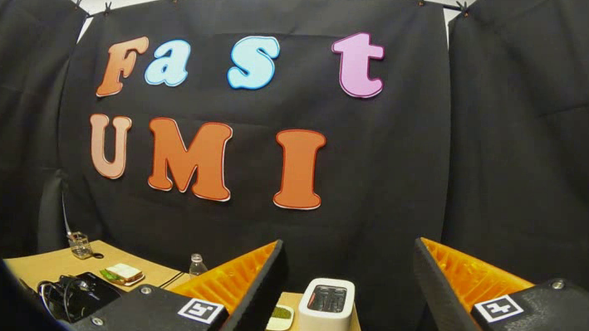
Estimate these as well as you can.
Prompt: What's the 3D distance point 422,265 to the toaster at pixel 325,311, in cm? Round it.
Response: Estimated: 49 cm.

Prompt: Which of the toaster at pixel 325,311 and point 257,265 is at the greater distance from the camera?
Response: The toaster at pixel 325,311 is further away.

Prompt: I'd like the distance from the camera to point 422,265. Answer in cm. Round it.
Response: I'd estimate 13 cm.

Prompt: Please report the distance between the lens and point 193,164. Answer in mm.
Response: Maybe 891 mm.

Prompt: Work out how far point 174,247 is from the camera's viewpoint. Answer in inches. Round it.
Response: I'd say 37 in.

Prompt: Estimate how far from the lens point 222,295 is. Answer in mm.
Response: Roughly 103 mm from the viewpoint.

